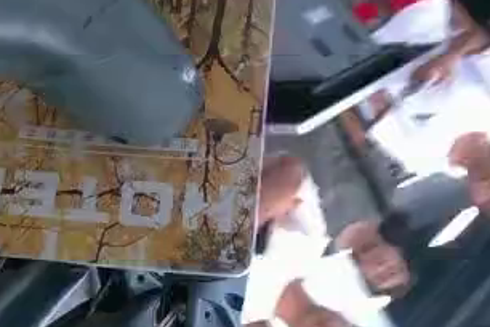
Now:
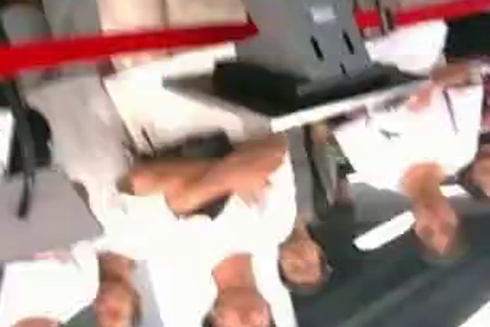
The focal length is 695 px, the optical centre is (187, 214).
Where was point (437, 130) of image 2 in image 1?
[472, 99]
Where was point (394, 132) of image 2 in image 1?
[428, 113]
